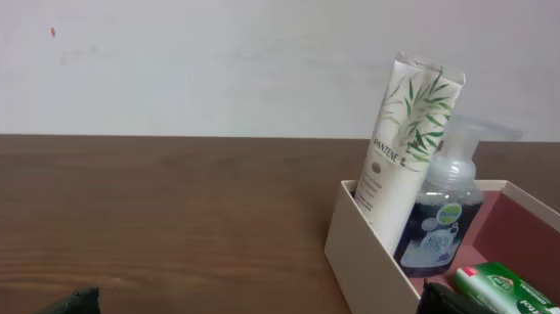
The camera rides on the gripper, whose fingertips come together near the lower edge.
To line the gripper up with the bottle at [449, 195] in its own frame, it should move 18 cm right and 7 cm down.
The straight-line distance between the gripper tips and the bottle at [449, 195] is 27 cm.
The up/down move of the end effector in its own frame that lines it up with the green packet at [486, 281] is 14 cm down.
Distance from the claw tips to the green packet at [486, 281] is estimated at 31 cm.
